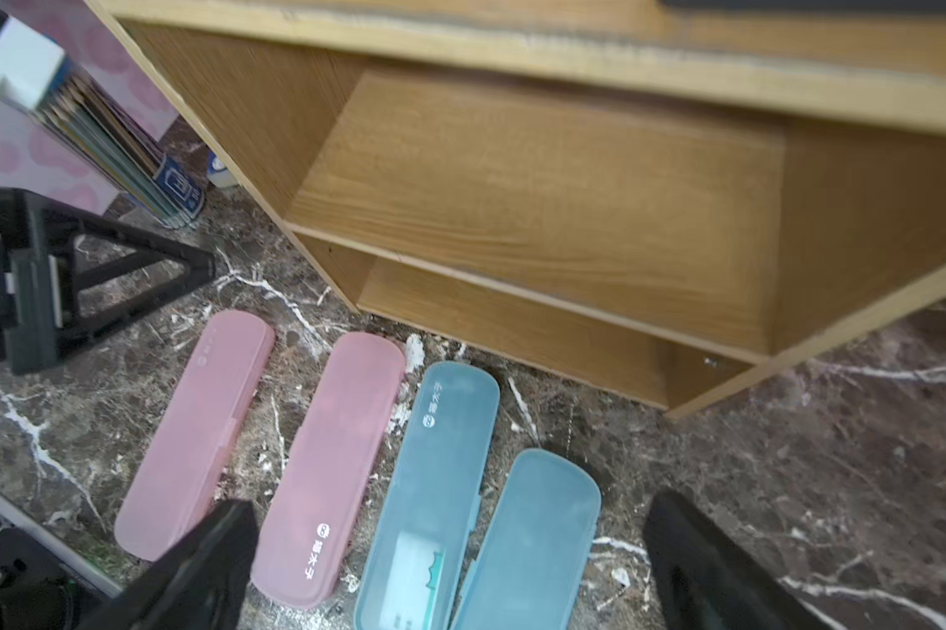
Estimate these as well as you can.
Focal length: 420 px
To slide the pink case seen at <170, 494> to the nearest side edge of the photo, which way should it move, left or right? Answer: Left.
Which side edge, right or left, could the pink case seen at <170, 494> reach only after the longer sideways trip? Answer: Right.
